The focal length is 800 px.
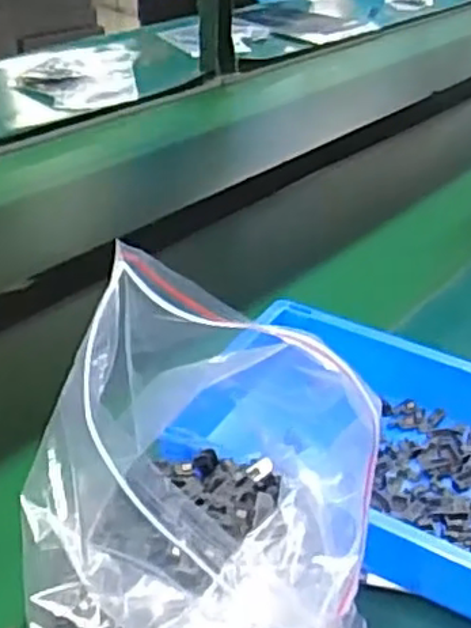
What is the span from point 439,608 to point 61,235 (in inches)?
45.41

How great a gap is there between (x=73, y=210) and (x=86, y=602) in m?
1.21

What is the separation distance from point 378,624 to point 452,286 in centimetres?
46.4

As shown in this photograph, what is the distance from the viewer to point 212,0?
1.43m

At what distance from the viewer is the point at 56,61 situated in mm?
1441

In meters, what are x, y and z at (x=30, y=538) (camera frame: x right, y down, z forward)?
(-0.099, 0.111, 0.400)

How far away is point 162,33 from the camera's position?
6.066 feet

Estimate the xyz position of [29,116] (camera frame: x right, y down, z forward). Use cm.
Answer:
(-32.7, -31.6, 135.3)

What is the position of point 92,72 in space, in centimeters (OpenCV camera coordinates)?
(-23.7, -40.8, 141.8)

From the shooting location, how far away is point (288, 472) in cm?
45.2

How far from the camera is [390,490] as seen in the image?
1.939 ft

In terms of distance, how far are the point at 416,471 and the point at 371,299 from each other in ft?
1.01

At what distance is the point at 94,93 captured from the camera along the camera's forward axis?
138.7 cm

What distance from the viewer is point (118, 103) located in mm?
1374

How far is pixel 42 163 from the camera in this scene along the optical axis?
3.821ft

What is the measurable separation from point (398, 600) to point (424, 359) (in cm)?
22.2

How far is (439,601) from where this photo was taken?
1.686ft

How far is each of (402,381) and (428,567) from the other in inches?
8.11
